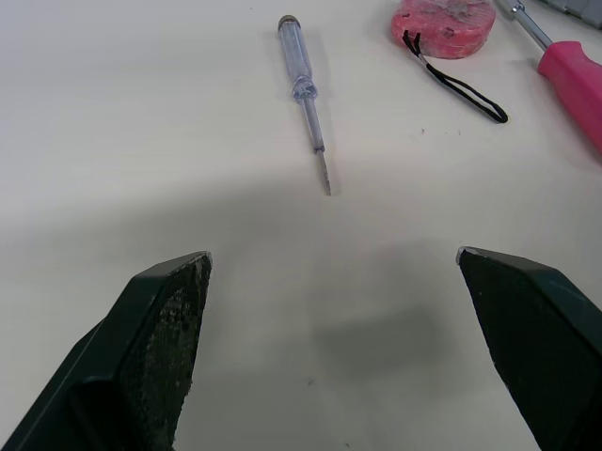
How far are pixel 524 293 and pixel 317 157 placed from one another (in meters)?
0.096

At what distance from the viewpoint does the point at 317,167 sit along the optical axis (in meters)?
0.149

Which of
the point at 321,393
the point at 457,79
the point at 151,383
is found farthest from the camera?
the point at 457,79

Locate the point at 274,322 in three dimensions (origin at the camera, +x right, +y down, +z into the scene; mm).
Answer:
(-10, 29, 115)

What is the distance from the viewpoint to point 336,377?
108 mm

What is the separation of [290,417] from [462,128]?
0.136 meters

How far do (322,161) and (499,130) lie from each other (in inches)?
3.26

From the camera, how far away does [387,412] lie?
0.102m

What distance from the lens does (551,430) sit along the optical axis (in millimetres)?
66

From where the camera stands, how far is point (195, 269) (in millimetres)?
91

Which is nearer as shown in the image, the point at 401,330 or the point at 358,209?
the point at 401,330

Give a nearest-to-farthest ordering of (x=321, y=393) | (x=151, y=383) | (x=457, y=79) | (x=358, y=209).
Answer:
(x=151, y=383) < (x=321, y=393) < (x=358, y=209) < (x=457, y=79)

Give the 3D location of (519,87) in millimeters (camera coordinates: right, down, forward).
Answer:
(105, -70, 181)

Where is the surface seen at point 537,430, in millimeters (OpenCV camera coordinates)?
(44, 38, 70)

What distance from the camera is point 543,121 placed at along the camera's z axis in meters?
0.169

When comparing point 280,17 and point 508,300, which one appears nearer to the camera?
point 508,300

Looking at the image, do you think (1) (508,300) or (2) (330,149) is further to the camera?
(2) (330,149)

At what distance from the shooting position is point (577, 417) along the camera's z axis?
6.1 centimetres

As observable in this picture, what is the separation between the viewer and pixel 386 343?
112 millimetres

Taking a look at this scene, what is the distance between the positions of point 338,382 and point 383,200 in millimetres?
67

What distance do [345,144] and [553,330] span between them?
10.8 centimetres

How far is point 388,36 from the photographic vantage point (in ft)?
0.658
